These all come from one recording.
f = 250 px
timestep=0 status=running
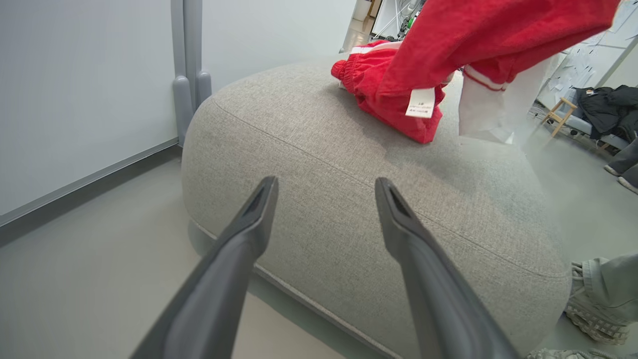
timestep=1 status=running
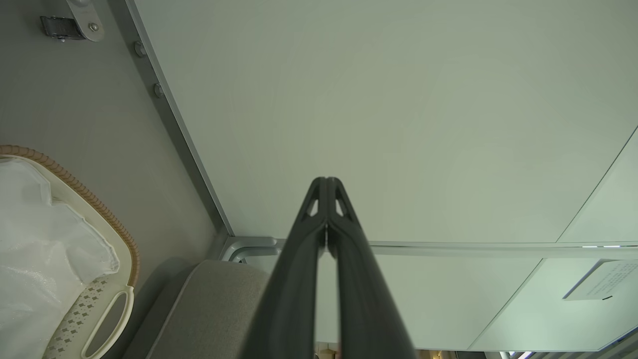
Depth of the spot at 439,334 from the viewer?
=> About 127.9 cm from the camera.
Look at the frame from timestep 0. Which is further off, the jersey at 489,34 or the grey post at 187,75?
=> The grey post is more distant.
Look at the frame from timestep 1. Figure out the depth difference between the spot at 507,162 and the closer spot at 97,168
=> 14.0 cm more distance.
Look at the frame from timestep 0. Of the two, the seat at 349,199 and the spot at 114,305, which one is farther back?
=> The spot at 114,305 sits farther back.
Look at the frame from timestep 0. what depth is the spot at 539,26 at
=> The spot at 539,26 sits about 18.4 cm away.
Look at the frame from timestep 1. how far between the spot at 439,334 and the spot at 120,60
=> Close to 175.1 cm.
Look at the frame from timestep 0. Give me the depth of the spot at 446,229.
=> It's 25.8 cm away.
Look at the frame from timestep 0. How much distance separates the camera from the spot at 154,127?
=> Estimated at 55.3 cm.
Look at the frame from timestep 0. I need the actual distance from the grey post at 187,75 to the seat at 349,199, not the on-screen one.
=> 53.0 cm
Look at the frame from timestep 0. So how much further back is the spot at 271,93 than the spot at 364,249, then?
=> 7.1 cm more distance.
